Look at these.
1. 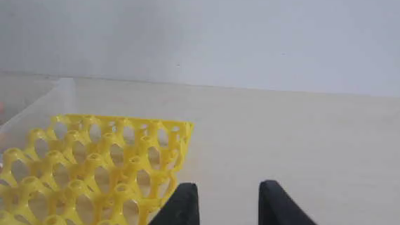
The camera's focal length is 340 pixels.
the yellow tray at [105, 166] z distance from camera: 15.6 inches
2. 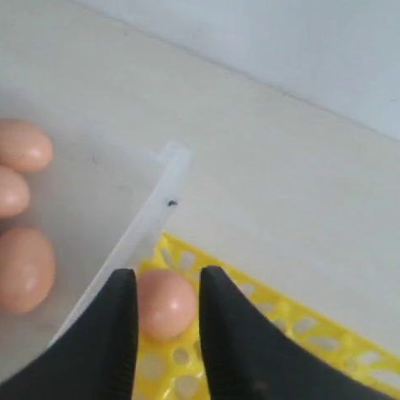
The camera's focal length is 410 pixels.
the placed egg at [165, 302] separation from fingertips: 4.8 inches
